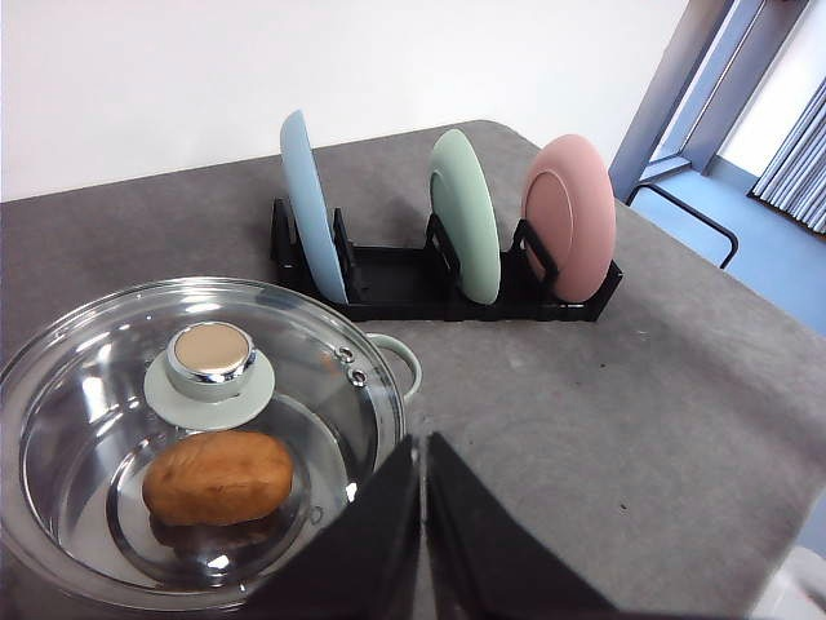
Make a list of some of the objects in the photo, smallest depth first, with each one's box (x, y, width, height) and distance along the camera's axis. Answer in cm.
brown bread roll: [142, 430, 151, 96]; 37.7 cm
silver round container: [0, 278, 421, 333]; 39.3 cm
blue plate: [280, 110, 67, 194]; 52.5 cm
green plate: [430, 129, 71, 176]; 59.1 cm
pink plate: [523, 134, 93, 168]; 65.3 cm
black dish rack: [271, 198, 352, 124]; 71.1 cm

